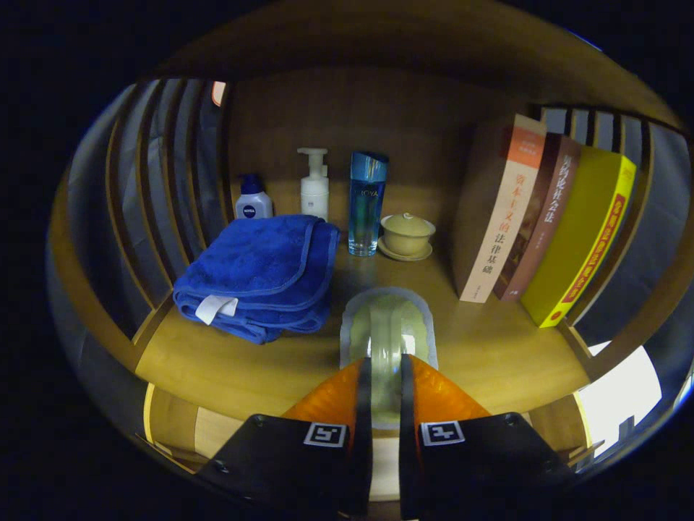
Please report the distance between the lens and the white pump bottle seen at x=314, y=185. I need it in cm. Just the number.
36.5

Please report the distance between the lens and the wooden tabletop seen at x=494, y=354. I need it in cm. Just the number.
21.2

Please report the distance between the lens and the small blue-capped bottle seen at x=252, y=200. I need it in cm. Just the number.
38.0

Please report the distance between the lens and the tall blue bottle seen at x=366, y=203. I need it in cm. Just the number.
35.4

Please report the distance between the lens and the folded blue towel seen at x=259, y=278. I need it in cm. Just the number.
24.1

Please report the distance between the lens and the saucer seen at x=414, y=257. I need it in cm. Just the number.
37.5

